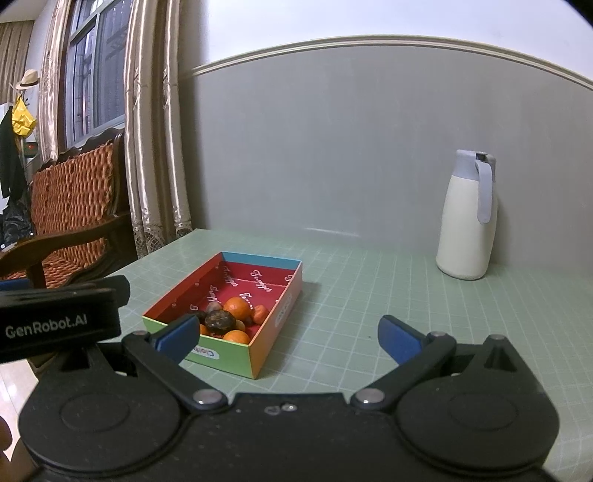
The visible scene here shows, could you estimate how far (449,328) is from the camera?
37.1 centimetres

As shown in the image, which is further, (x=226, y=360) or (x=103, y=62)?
(x=103, y=62)

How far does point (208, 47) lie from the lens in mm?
702

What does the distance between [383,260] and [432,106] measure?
1.287 feet

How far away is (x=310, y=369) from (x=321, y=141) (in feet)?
1.822

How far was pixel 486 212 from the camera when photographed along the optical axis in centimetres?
39.7

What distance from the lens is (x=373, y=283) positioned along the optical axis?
20.37 inches

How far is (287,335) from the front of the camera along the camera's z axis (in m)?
0.390

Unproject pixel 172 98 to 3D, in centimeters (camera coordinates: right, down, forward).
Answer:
(-36.8, -48.1, 71.5)

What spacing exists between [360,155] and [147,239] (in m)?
0.698

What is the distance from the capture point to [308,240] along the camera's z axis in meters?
0.770

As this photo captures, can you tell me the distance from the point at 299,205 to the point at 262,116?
0.913ft

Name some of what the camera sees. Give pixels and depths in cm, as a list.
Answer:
- white jug (465, 230): 46.4 cm

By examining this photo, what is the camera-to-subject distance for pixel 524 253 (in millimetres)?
516

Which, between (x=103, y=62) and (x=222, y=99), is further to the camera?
(x=103, y=62)

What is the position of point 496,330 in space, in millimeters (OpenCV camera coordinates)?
(337, 128, 342)

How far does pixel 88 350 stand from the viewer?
69 mm

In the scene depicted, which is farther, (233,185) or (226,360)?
(233,185)
